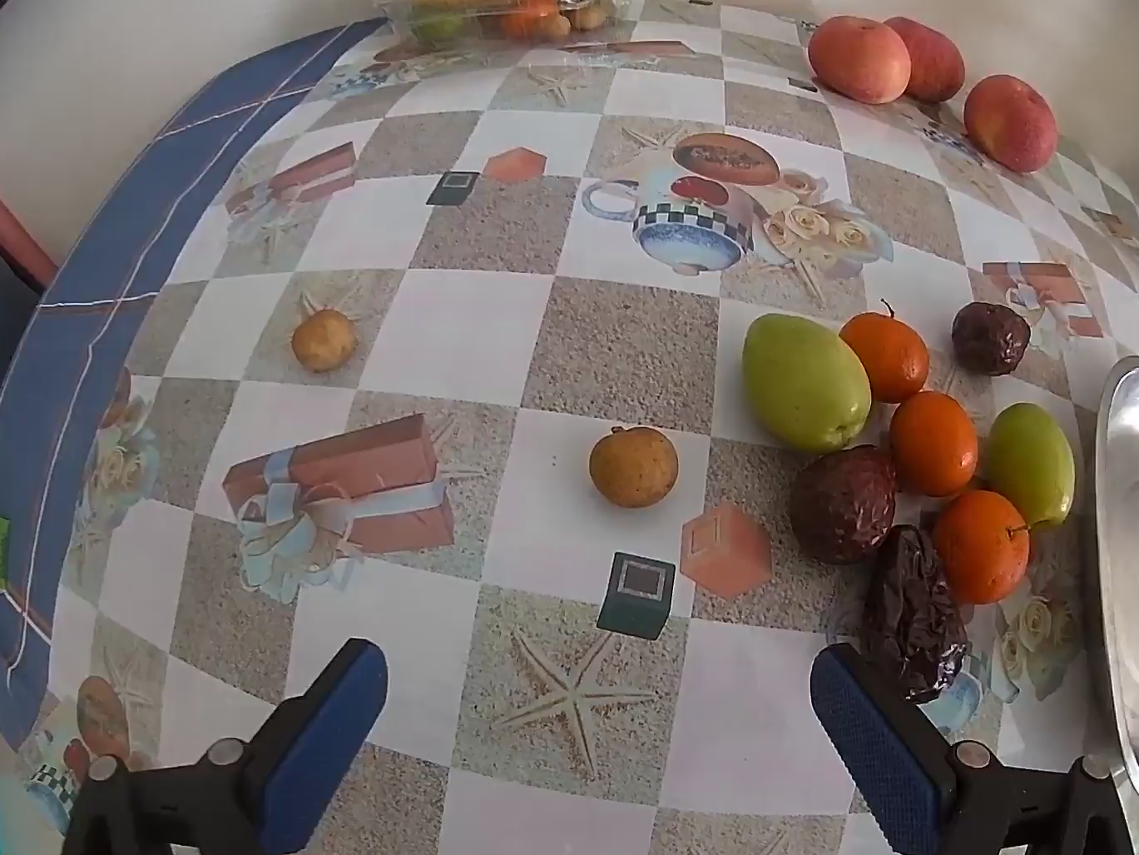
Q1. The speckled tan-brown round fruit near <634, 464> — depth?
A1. 14.5 centimeters

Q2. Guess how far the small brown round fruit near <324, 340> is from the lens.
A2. 16.7 centimeters

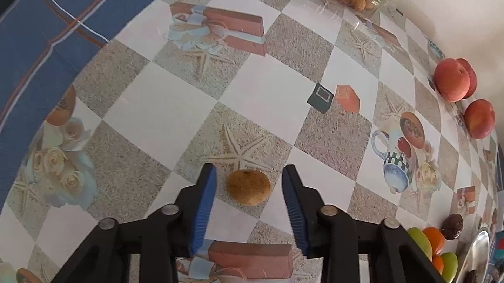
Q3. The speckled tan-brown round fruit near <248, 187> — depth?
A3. 12.2 centimeters

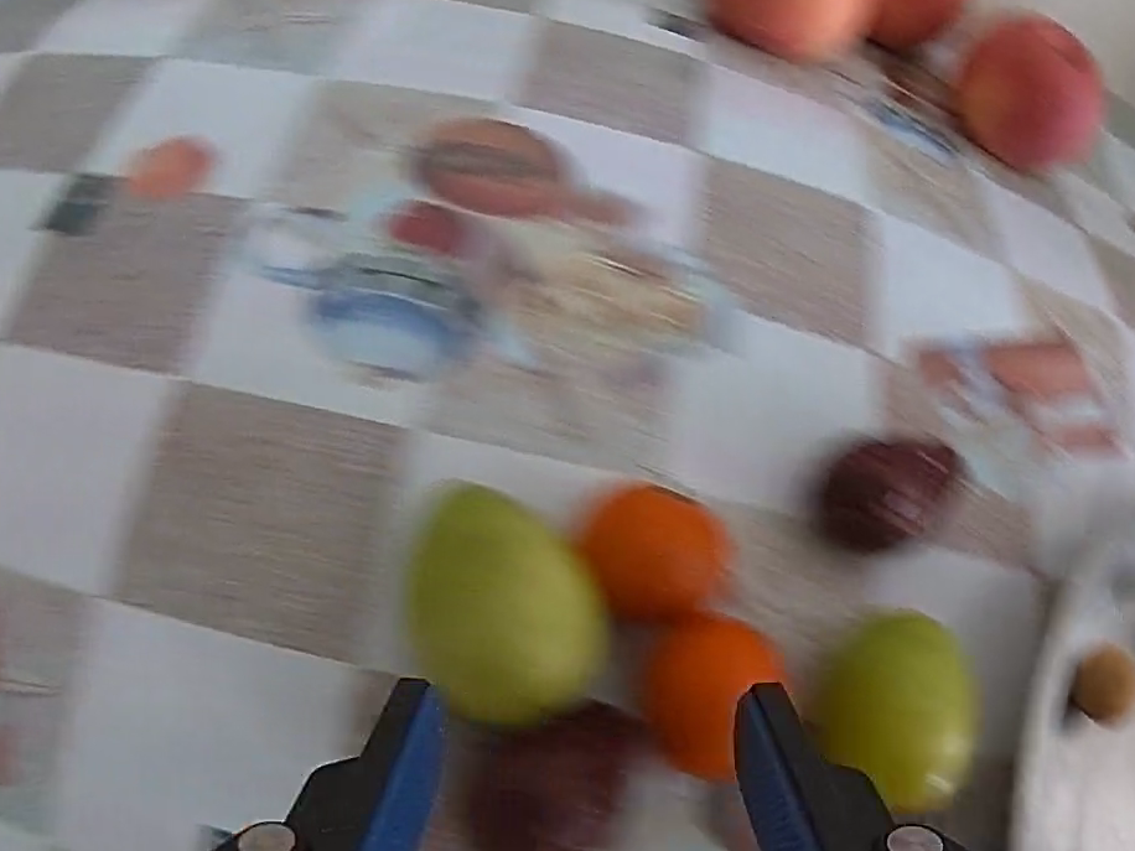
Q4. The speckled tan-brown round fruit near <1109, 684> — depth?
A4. 19.0 centimeters

